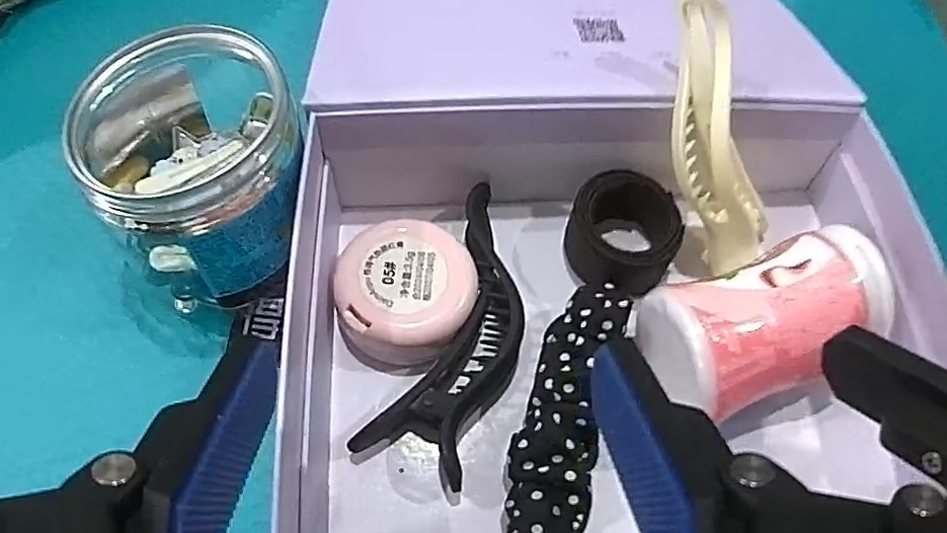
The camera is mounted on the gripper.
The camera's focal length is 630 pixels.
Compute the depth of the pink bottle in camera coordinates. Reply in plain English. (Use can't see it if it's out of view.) Around 16.0 centimetres.
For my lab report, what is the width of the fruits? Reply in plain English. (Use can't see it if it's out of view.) can't see it
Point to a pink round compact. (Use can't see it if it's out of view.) column 406, row 299
